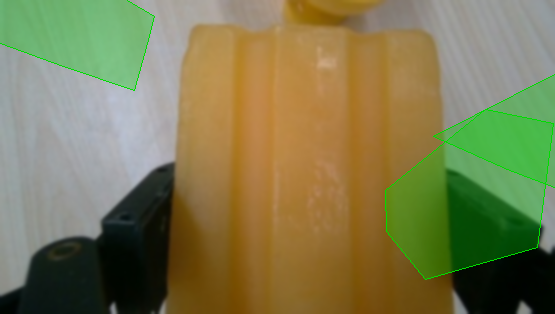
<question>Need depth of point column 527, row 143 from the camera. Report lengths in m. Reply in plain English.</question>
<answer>The photo places point column 527, row 143 at a depth of 0.177 meters.</answer>
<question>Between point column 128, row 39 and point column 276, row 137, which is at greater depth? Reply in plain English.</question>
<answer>Measured from the camera, the farther of point column 128, row 39 and point column 276, row 137 is point column 128, row 39.</answer>
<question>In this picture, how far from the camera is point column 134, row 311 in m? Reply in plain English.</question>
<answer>Point column 134, row 311 has a depth from the camera of 0.068 meters.</answer>
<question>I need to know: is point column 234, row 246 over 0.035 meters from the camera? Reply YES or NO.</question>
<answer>YES</answer>
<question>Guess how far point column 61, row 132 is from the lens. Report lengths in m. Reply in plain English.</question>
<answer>The depth at point column 61, row 132 is 0.168 meters.</answer>
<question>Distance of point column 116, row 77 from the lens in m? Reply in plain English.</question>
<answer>The depth of point column 116, row 77 is 0.174 meters.</answer>
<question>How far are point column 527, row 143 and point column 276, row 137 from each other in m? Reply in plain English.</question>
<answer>The direct distance between point column 527, row 143 and point column 276, row 137 works out to 0.173 meters.</answer>
